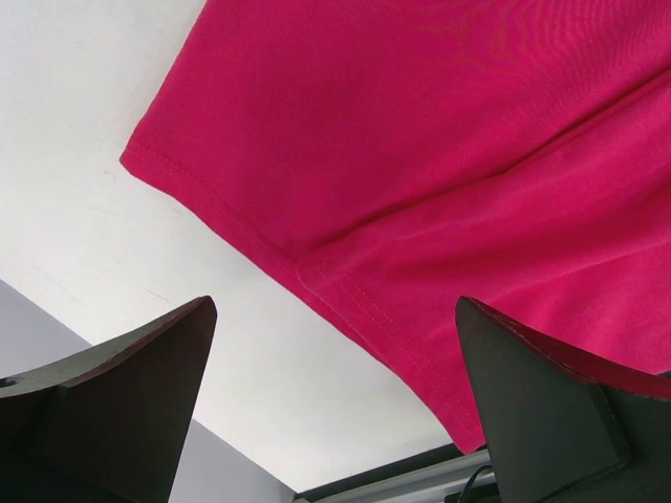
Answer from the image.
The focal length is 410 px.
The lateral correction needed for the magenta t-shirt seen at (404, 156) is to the right.
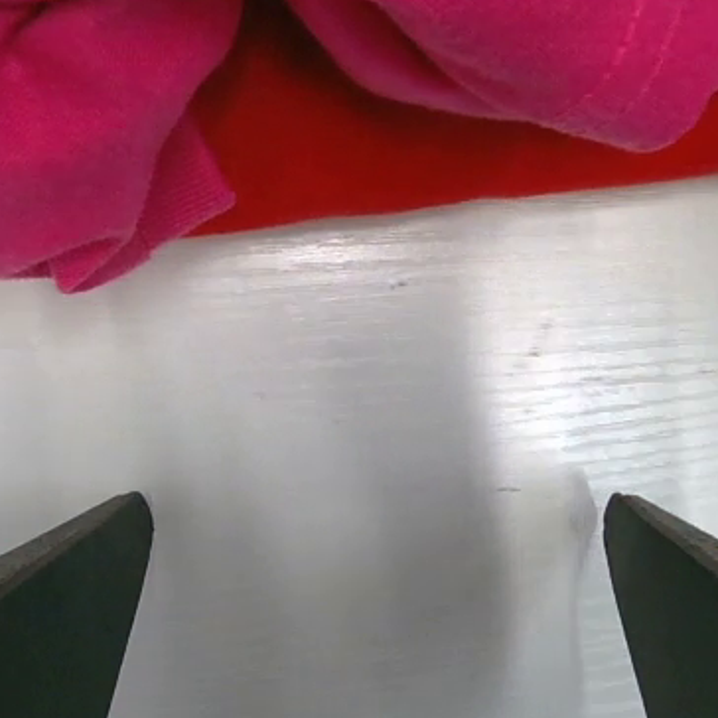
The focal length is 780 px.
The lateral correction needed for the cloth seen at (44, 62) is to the left.
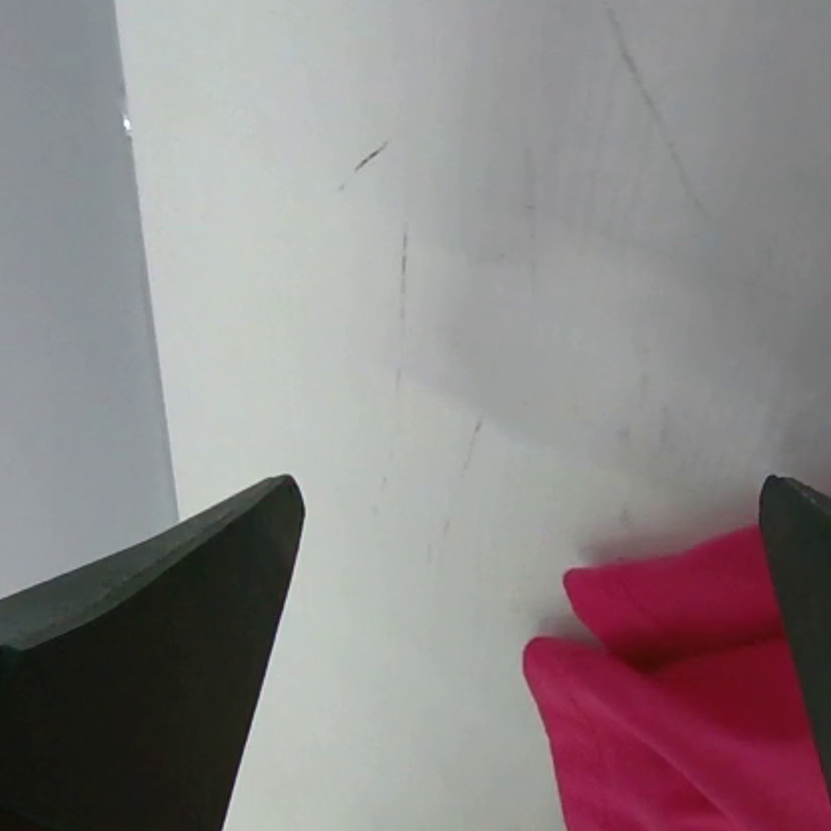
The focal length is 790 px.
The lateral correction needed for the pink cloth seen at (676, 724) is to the right.
